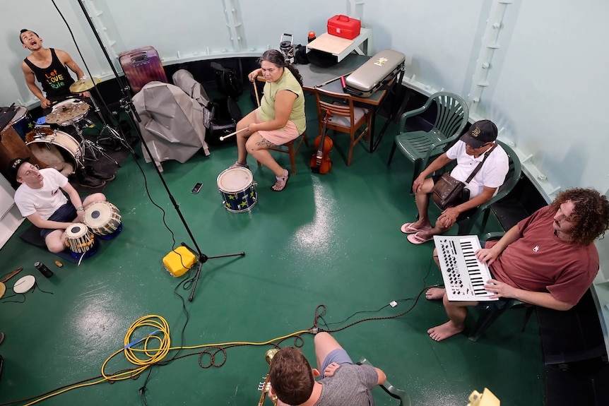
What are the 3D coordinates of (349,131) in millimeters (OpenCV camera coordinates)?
(478, -761, 3766)

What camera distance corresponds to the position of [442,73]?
3686 mm

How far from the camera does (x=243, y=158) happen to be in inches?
158

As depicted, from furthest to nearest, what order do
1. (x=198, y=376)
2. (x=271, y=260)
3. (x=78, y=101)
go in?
(x=78, y=101) → (x=271, y=260) → (x=198, y=376)

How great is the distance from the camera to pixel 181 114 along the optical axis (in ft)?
13.0

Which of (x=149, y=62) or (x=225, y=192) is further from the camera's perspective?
(x=149, y=62)

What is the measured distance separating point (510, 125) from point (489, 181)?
855 millimetres

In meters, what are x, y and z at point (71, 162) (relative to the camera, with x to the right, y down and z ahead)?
(-2.64, -0.46, 4.00)

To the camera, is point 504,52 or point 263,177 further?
point 263,177

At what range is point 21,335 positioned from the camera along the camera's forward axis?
295 cm

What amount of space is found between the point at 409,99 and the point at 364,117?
76 centimetres

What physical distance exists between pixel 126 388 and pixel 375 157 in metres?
3.23

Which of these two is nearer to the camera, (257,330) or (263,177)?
(257,330)

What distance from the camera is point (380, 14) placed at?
154 inches

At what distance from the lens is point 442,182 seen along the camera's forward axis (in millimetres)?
2869

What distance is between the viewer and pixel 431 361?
2.58m

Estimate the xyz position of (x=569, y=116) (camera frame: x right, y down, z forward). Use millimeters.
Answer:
(1902, -618, 2531)

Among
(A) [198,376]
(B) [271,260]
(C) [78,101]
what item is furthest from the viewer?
(C) [78,101]

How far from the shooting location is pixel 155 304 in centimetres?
304

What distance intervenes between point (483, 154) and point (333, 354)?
182 cm

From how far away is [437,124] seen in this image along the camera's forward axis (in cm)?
368

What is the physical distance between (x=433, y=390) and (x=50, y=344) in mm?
2992

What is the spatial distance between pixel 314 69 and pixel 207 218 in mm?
2023
